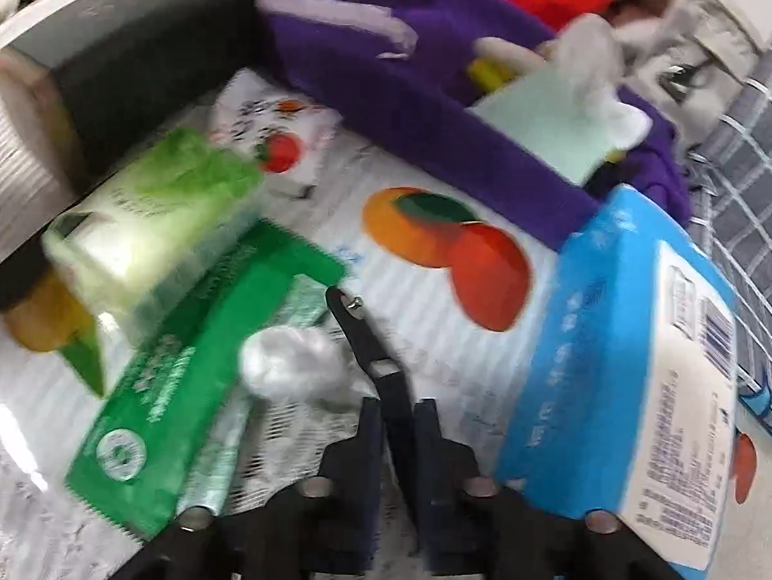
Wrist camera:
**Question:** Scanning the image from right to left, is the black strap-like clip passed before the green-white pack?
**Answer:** yes

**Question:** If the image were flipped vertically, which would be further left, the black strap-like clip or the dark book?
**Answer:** the dark book

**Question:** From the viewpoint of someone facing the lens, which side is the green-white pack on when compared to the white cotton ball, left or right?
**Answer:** right

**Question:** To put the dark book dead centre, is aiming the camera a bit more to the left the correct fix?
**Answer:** yes

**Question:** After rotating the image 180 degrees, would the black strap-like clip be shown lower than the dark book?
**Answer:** no

